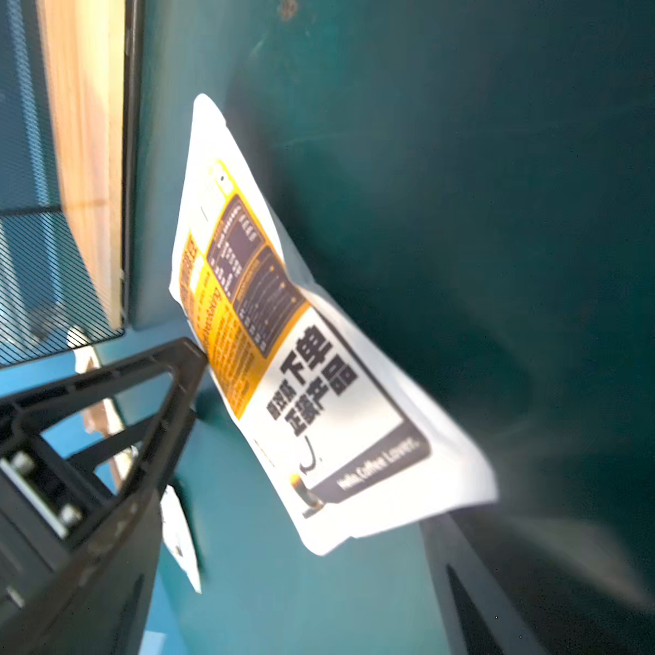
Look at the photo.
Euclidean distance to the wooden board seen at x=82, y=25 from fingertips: 24.5 centimeters
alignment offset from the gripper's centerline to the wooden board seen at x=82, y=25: 11.4 centimeters left; 12.8 centimeters up
